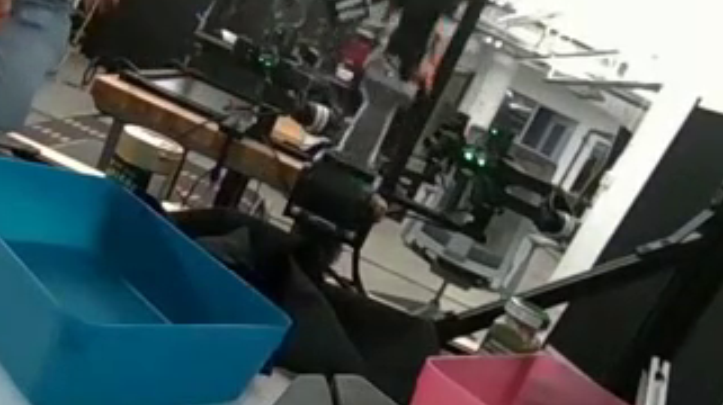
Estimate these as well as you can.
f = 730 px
**Based on this photo, what's the distance between pixel [386, 32] and pixel [300, 320] in centimetres? No need to be exact. Write numbers in words.**
twenty-five centimetres

**Based on this photo, what's the distance between pixel [505, 79] and pixel [625, 383] in centimetres? No need to be exact. Write numbers in words.**
three hundred fifty-eight centimetres

**Based on this photo, what's the distance between pixel [75, 340] and pixel [181, 273] in centimetres? No need to be exact. Write numbers in words.**
nineteen centimetres

**Please report the distance between the lens and pixel [505, 79]. In centimetres, please. No need to be exact. Write numbers in words.**
four hundred twenty-two centimetres

